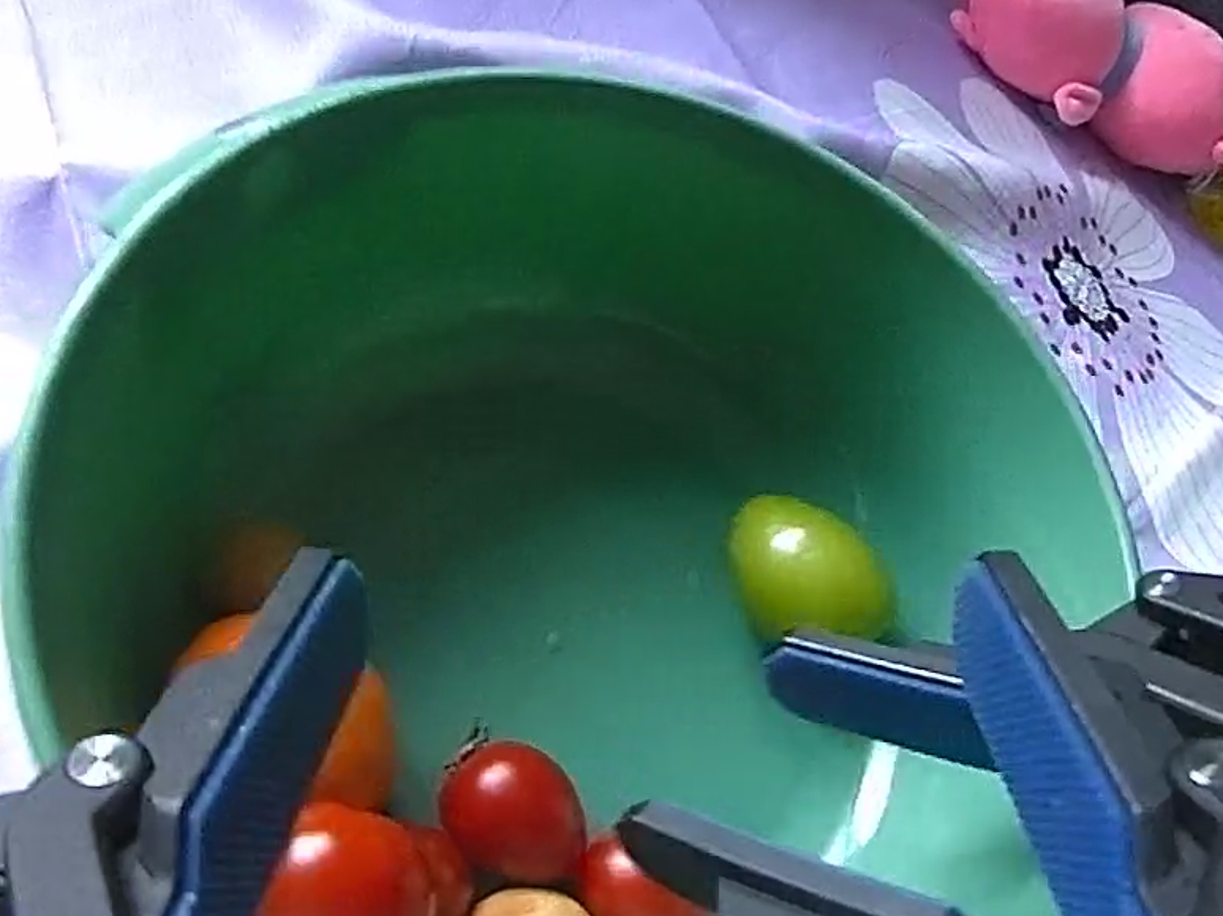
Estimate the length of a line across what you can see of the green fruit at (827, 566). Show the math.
Physical span ≈ 3.5 cm
Endpoints: (729, 568), (884, 565)
Span in pixels = √((884 − 729)² + (568 − 565)²) = 155 px
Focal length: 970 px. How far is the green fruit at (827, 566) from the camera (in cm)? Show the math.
Depth = focal length × physical span ÷ span in pixels = 970 × 3.5 ÷ 155 = 21.9 cm
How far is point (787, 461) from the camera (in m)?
0.243
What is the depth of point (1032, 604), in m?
0.105
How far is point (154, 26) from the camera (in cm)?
27.1
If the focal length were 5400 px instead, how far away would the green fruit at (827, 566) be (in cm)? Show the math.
Depth = focal length × physical span ÷ span in pixels = 5400 × 3.5 ÷ 155 = 121.9 cm
